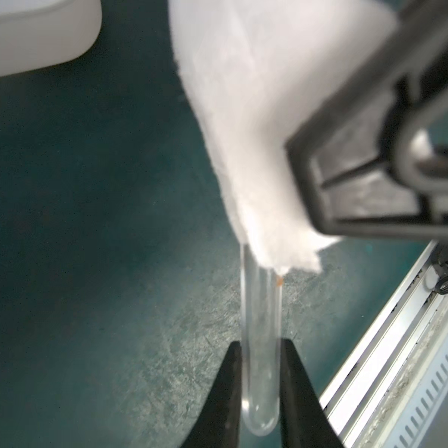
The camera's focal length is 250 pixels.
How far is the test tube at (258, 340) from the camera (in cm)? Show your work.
Physical size ≈ 1.4 cm
Endpoints: (241, 340), (280, 340)
Size in the image = 280 - 241 = 39 px
Depth = focal length × physical size / size in the image = 250 × 1.4 / 39 = 9.0 cm
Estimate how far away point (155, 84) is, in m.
0.20
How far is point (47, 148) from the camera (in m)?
0.17
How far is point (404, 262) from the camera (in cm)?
28.3
